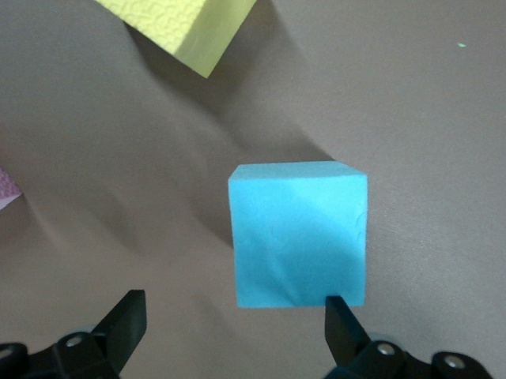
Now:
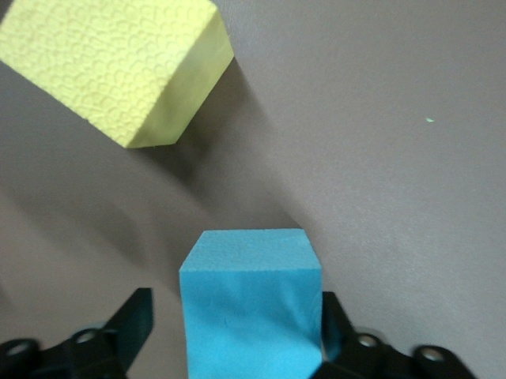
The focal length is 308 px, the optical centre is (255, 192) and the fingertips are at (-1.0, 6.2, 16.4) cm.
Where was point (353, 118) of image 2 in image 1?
[383, 46]
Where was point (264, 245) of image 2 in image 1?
[303, 168]
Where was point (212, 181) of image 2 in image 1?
[243, 115]
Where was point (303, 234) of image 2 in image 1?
[338, 163]
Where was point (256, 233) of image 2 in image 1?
[292, 164]
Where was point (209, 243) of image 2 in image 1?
[248, 169]
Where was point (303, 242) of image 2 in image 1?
[341, 165]
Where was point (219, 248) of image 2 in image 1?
[260, 170]
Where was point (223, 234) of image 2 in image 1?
[259, 165]
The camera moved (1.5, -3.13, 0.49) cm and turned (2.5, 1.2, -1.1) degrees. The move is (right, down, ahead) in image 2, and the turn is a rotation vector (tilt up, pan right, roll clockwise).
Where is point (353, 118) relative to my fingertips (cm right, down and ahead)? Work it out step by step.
Same point in image 1: (383, 46)
Lens distortion: small
Corrected for the turn = (383, 46) rotated by (-2.5, -1.2, 1.1) degrees = (376, 66)
Disparity in y = 66 - 118 = -52 px
Pixels from centre = 66 - 192 = -126 px
Depth = (focal length · move down - pixels from centre · move ahead) / disparity = (308 · (-3.13) - (-126) · 0.49) / (-52) = (-964.04 - (-61.74)) / (-52) = -902.3 / (-52) = 17.4 cm
Right of the camera = (x - centre x) · depth / focal length = (353 - 255) · 17.4 / 308 = 5.5 cm
Down from the camera = (y - centre y) · depth / focal length = (118 - 192) · 17.4 / 308 = -4.2 cm
From the fingertips = (right, down, depth) - fingertips = (5.5, -4.2, 17.4) - (-1.0, 6.2, 16.4) = (6.5, -10.4, 1.0) cm
Between the fingers? no
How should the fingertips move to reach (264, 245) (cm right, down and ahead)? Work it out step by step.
Same point in image 1: (303, 168)
Lens distortion: small
Corrected for the turn = (303, 168) rotated by (-2.5, -1.2, 1.1) degrees = (297, 182)
Disparity in y = 182 - 245 = -63 px
Pixels from centre = 182 - 192 = -10 px
Depth = (focal length · move down - pixels from centre · move ahead) / disparity = (308 · (-3.13) - (-10) · 0.49) / (-63) = (-964.04 - (-4.9)) / (-63) = -959.14 / (-63) = 15.2 cm
Right of the camera = (x - centre x) · depth / focal length = (264 - 255) · 15.2 / 308 = 0.4 cm
Down from the camera = (y - centre y) · depth / focal length = (245 - 192) · 15.2 / 308 = 2.6 cm
From the fingertips = (right, down, depth) - fingertips = (0.4, 2.6, 15.2) - (-1.0, 6.2, 16.4) = (1.4, -3.6, -1.2) cm
Between the fingers? no
